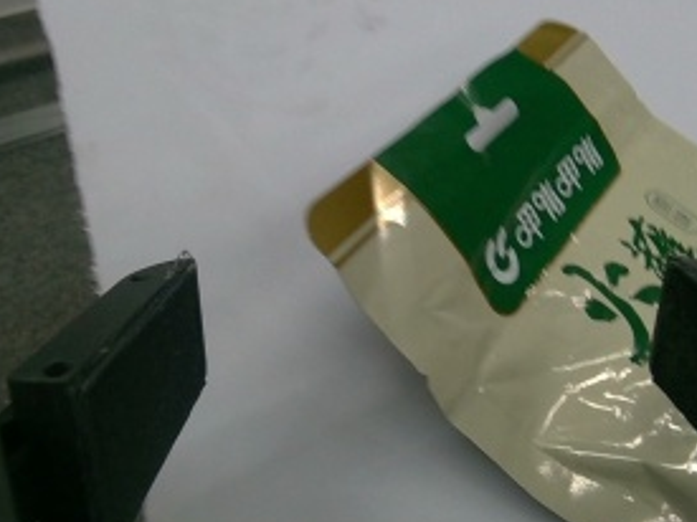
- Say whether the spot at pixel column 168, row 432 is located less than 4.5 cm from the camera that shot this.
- No.
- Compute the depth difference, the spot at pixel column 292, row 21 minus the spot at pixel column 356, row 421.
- ~9.4 cm.
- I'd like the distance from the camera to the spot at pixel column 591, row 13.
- ~21.8 cm.
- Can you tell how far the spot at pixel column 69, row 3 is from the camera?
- ~23.6 cm.
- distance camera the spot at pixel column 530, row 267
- ~14.4 cm.
